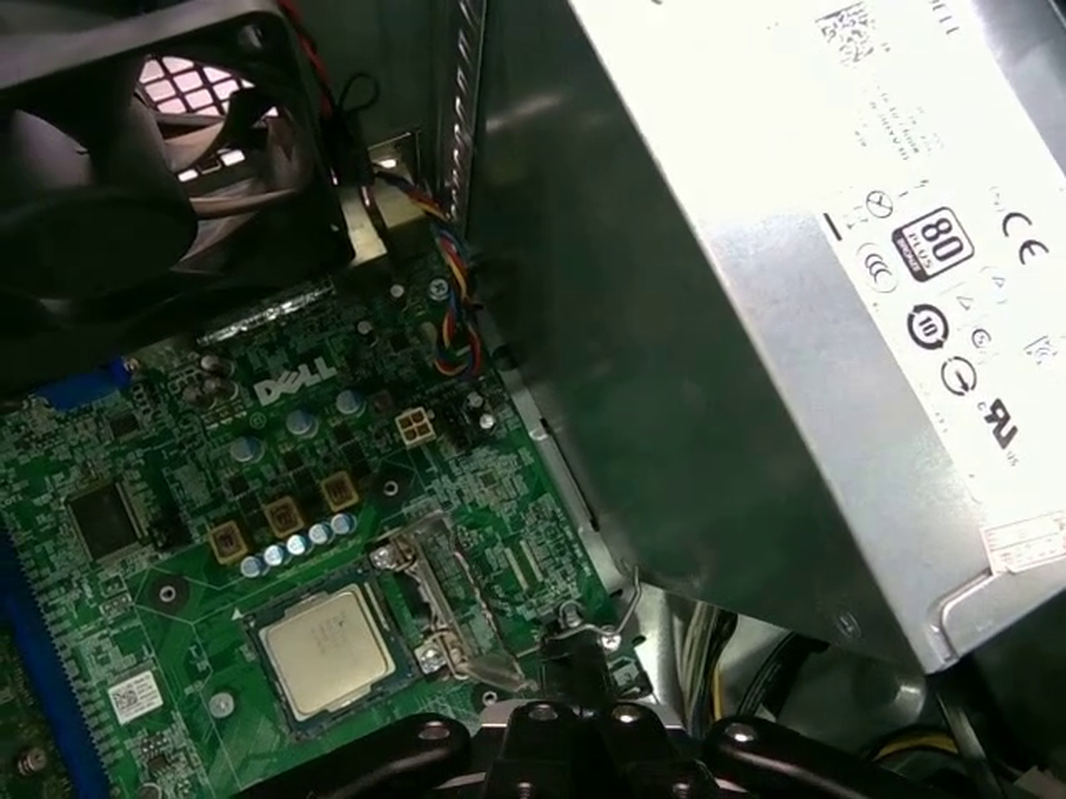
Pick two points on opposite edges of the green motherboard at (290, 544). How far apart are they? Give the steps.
Actual span ~ 16.0 cm
Endpoints: (52, 640), (534, 446)
Span in the image = sqrt((534 - 52)**2 + (640 - 446)**2) = 520 px
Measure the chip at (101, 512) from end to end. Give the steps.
Actual span ~ 2.2 cm
Endpoints: (90, 488), (119, 553)
Span in the image = sqrt((119 - 90)**2 + (553 - 488)**2) = 71 px
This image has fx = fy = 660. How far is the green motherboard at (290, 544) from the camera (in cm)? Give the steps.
Distance = focal length * actual span / span in the image = 660 * 16.0 / 520 = 20.3 cm
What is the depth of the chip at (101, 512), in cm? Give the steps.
Distance = focal length * actual span / span in the image = 660 * 2.2 / 71 = 20.5 cm
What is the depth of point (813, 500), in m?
0.094
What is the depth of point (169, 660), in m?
0.201
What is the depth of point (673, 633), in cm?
23.4
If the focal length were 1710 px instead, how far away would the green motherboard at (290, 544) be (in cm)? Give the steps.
Distance = focal length * actual span / span in the image = 1710 * 16.0 / 520 = 52.6 cm
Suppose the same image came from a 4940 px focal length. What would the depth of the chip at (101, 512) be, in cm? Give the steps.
Distance = focal length * actual span / span in the image = 4940 * 2.2 / 71 = 153.1 cm
